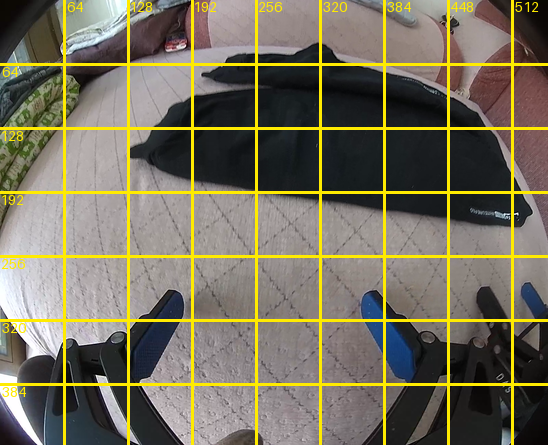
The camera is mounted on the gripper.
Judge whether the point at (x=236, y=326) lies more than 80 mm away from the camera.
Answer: Yes
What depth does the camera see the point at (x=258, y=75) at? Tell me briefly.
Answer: Estimated at 213 mm.
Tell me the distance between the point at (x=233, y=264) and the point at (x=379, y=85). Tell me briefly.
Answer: Approximately 270 mm.
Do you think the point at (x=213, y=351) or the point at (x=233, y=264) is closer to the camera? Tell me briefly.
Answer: Going with the point at (x=213, y=351).
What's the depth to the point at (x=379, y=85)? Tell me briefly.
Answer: The depth is 197 mm.
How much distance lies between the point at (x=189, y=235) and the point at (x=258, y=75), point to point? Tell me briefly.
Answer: Straight line: 215 mm.
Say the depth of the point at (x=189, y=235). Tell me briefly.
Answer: About 136 mm from the camera.
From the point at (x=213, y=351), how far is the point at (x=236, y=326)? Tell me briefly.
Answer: Roughly 21 mm in a straight line.
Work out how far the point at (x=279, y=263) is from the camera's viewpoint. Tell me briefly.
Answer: Somewhere near 128 mm.
